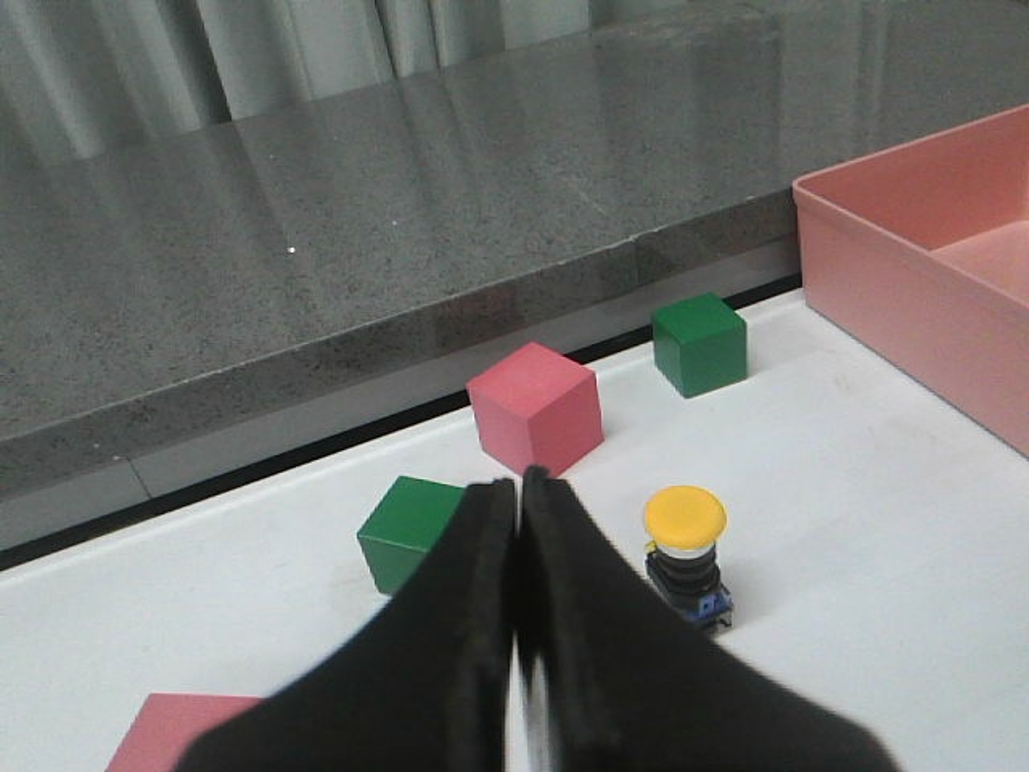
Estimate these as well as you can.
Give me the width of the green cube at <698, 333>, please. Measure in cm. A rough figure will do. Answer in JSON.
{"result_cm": 7}
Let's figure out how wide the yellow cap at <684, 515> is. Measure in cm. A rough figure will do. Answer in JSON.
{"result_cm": 4}
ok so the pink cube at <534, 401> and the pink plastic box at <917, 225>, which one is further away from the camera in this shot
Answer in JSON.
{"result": "pink plastic box"}
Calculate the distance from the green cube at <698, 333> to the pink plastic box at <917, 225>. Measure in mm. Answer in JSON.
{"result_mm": 228}
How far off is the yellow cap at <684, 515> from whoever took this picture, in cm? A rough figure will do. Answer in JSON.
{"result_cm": 37}
